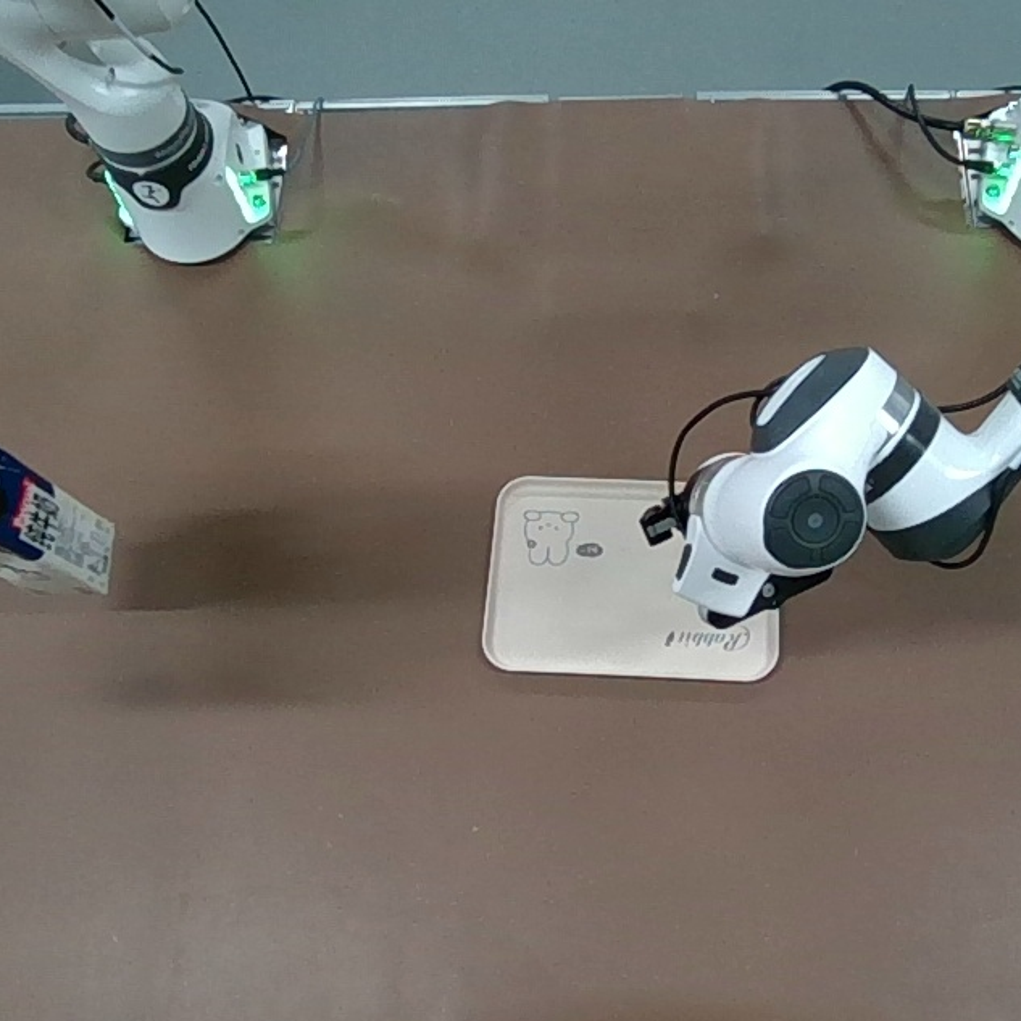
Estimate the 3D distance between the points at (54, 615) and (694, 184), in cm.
87.9
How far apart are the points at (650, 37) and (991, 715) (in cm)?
195.6
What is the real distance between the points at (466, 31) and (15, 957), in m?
2.195
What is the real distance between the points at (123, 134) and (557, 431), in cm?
53.9
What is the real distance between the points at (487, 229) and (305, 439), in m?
0.337
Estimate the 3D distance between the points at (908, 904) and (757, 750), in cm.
20.1
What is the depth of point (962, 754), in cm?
106.3
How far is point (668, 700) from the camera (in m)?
1.083
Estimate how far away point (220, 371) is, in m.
1.234
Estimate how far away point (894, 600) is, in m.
1.120
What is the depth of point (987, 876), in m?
1.016
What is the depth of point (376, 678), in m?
1.099
